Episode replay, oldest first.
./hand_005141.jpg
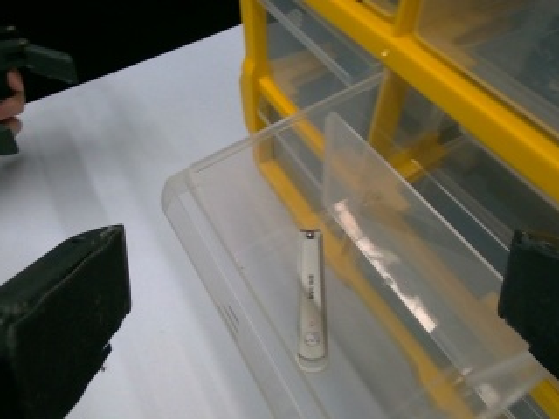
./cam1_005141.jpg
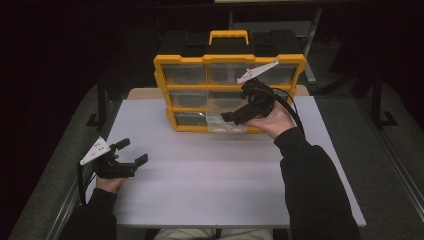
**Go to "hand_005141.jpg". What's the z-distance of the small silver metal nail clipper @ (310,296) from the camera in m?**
0.18 m

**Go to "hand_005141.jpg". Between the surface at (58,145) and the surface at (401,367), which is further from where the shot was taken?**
the surface at (58,145)

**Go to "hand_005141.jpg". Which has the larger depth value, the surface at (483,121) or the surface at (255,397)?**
the surface at (255,397)

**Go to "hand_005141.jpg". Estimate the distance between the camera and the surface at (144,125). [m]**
0.43 m

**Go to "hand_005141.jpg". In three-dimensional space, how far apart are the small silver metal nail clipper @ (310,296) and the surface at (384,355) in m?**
0.15 m

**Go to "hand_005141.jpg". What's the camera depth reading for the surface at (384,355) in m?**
0.29 m

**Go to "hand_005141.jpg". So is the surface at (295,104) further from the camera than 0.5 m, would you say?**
no

